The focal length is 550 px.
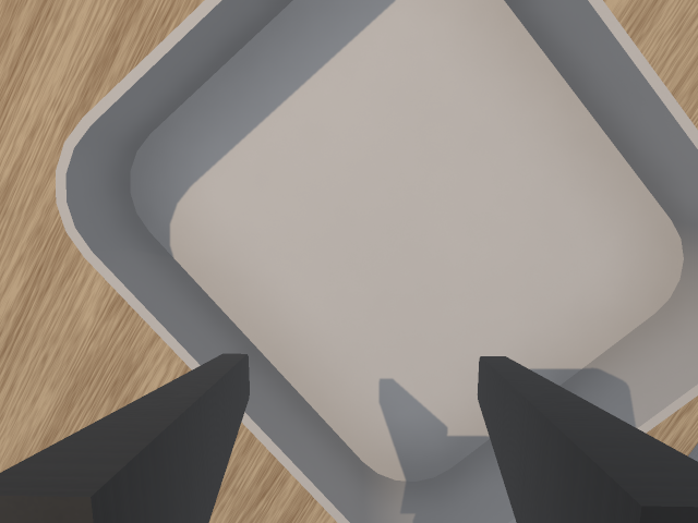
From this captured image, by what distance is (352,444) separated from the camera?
0.299 metres

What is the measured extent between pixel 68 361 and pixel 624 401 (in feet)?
0.918

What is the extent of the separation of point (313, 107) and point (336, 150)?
0.024 m

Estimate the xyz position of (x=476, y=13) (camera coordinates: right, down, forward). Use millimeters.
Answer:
(60, -117, 259)

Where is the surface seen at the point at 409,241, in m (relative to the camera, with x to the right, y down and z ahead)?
(0.031, -0.010, 0.279)

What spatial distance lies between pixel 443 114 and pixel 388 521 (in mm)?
199

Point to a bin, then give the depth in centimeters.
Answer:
(399,228), 27.8 centimeters

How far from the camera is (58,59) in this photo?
0.267 m

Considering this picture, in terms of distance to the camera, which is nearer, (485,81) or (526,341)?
(485,81)

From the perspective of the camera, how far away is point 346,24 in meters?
0.261

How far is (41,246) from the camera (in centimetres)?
28.4

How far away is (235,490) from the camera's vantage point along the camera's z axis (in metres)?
0.308

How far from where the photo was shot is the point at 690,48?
0.264m

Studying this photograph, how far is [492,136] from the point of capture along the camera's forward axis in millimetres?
269

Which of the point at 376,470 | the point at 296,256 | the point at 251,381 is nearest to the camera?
the point at 251,381

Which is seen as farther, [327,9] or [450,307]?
[450,307]

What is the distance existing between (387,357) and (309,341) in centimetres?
4.2

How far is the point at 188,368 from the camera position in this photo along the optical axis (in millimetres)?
295
